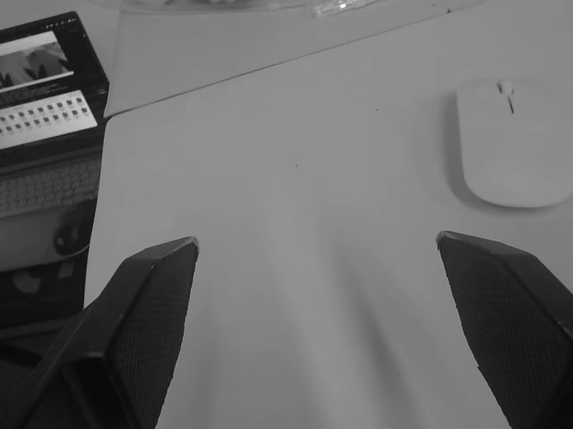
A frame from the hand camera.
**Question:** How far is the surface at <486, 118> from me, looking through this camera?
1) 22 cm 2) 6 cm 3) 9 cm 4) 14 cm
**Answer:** 1

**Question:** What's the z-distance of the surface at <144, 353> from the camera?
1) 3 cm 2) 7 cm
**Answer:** 2

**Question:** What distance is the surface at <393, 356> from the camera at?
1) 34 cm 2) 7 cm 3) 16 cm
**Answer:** 3

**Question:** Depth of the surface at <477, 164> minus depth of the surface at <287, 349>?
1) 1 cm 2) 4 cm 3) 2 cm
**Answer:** 2

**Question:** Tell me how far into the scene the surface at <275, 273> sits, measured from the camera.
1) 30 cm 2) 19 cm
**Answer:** 2

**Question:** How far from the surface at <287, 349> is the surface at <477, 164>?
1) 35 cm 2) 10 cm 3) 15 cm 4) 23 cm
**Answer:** 3

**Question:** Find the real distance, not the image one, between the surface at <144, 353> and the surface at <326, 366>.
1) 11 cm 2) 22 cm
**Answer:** 1

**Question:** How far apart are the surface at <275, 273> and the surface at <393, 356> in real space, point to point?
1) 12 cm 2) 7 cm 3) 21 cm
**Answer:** 2

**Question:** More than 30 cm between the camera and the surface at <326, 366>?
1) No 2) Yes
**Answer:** 1

